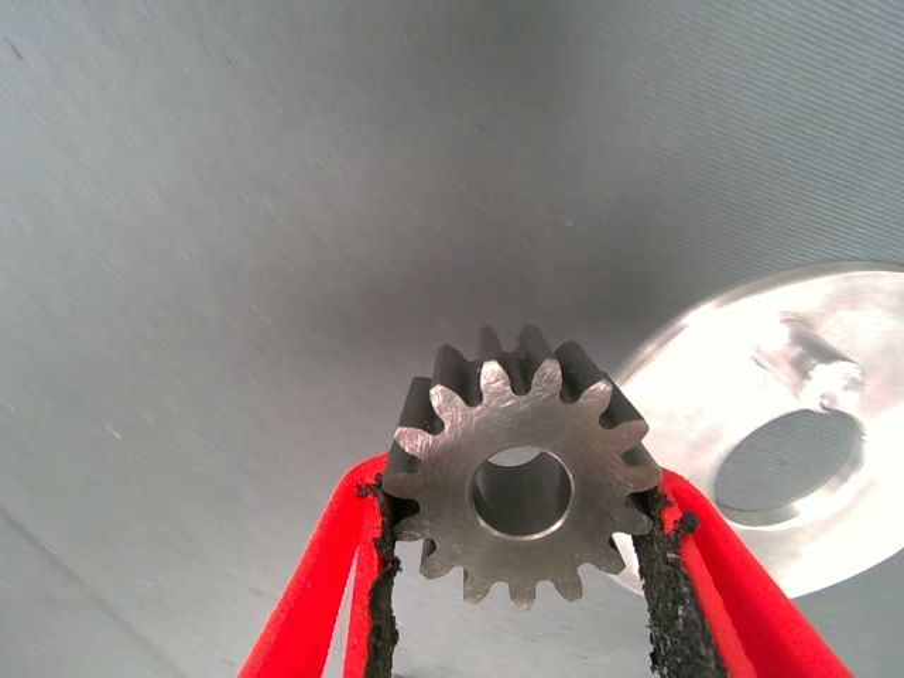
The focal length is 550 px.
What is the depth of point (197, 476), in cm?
15.9
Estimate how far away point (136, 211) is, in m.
0.12
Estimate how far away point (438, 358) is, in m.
0.09
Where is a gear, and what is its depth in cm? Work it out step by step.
Pixel: (523, 523)
Edge pixels: (488, 593), (565, 343)
Apparent span = √((565 − 488)² + (593 − 343)²) = 262 px
Real span ≈ 4.2 cm
Distance = focal length × real span ÷ apparent span = 550 × 4.2 ÷ 262 = 8.8 cm
